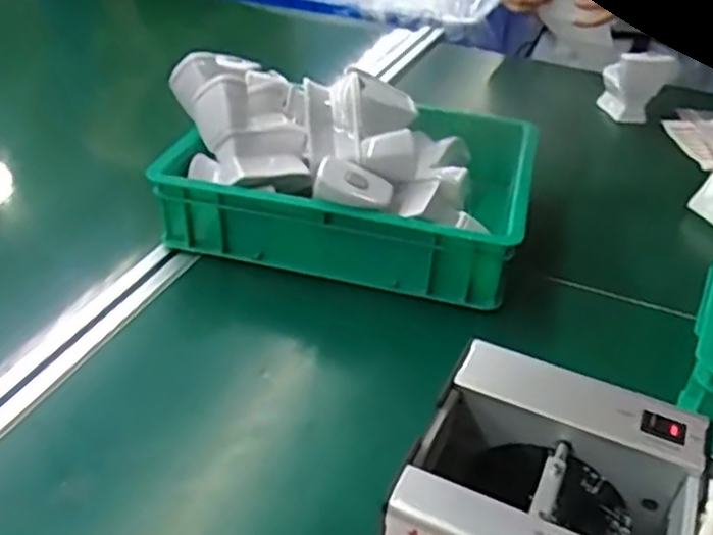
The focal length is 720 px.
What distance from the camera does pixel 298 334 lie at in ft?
2.479

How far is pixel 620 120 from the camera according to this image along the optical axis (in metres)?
0.973

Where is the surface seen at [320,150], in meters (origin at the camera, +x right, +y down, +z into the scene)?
(-0.031, -0.101, 0.624)

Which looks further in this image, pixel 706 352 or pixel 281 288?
pixel 281 288

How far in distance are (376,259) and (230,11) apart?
3.663 feet

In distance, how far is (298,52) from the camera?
1.662 metres

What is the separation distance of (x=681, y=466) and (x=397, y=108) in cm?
49.9

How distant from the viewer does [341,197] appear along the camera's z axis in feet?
2.063

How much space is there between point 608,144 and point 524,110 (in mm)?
349

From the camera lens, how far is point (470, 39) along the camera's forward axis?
4.216 ft

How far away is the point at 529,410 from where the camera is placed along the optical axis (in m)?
0.362

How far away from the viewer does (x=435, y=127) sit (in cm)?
77.0

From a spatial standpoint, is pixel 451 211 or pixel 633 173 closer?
pixel 451 211

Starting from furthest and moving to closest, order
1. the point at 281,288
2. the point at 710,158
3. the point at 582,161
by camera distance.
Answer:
1. the point at 582,161
2. the point at 710,158
3. the point at 281,288

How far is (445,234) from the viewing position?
1.982 feet

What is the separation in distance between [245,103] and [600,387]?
1.354ft

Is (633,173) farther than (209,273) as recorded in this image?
Yes

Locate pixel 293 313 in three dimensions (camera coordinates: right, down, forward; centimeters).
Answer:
(-6.5, 4.8, 74.5)

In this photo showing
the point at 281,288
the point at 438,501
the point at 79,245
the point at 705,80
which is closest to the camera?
the point at 438,501

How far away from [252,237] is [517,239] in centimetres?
23.6

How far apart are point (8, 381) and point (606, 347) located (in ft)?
1.640

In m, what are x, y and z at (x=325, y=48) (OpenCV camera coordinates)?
(-0.071, -0.510, 1.687)

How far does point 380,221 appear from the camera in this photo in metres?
0.616
